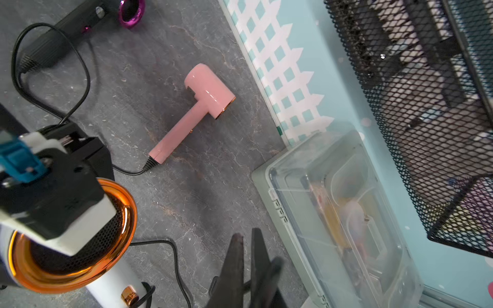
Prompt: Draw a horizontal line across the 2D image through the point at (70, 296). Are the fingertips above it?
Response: Yes.

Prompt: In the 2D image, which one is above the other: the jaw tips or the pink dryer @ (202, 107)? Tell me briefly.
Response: The pink dryer @ (202, 107) appears above the jaw tips in the 2D image.

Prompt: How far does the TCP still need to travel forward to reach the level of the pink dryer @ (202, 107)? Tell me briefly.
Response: Around 34.5 cm forward.

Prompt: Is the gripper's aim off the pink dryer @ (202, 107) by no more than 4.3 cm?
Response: no

